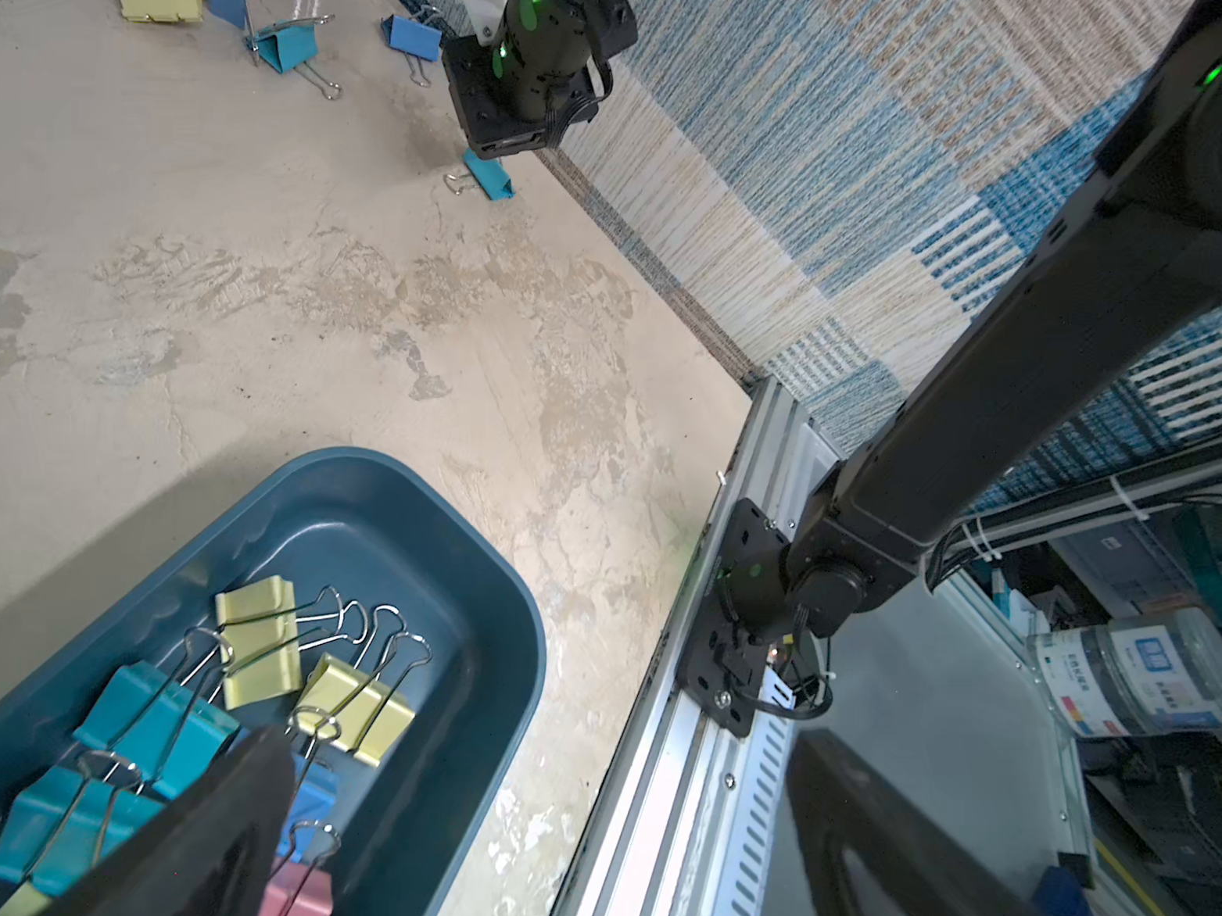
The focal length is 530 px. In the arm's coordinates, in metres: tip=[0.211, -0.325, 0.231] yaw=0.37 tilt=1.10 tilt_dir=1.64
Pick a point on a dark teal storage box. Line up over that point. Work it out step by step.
Dark teal storage box: at (510, 617)
Spot straight below the gripper: (331, 780)
Gap right in the picture ≈ 0.074 m
Gap up in the picture ≈ 0.073 m
Picture right, in the arm's axes = (cos(yaw), sin(yaw)) = (cos(0.37), sin(0.37)) = (0.932, 0.362)
Picture up, in the arm's axes = (-sin(yaw), cos(yaw)) = (-0.362, 0.932)
Move = gap right × picture right + gap up × picture up = 0.074 × (0.932, 0.362) + 0.073 × (-0.362, 0.932) = (0.043, 0.095) m
Goal = tip + move = (0.211, -0.325) + (0.043, 0.095) = (0.254, -0.230) m
Distance to move = √(0.043² + 0.095²) = 0.104 m
Lined up to begin with (within 0.02 m)? 0.104 ≥ 0.02, so no
